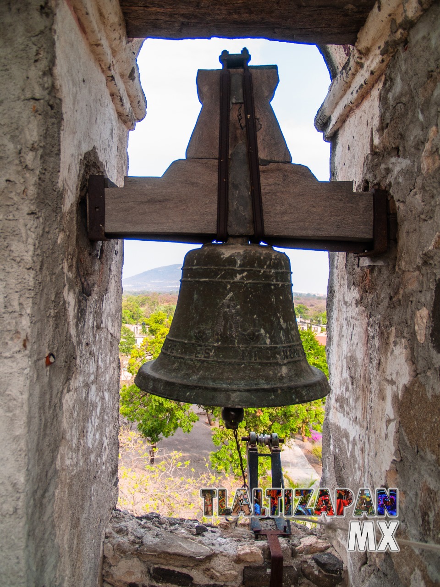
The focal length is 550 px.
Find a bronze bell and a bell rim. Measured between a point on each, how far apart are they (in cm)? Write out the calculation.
Bronze bell: at (233, 335), depth ≈ 195.2 cm
Bell rim: at (229, 391), depth ≈ 184.3 cm
Gap across the image ≈ 18.1 cm
Depth gap = 195.2 − 184.3 = 10.9 cm
Distance = √(gap across the image² + depth gap²) = √(18.1² + 10.9²) = 21.1 cm
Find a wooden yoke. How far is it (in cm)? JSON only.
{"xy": [278, 186], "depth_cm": 216.8}
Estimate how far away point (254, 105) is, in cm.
210.4
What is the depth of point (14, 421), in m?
1.774
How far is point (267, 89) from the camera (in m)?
2.147
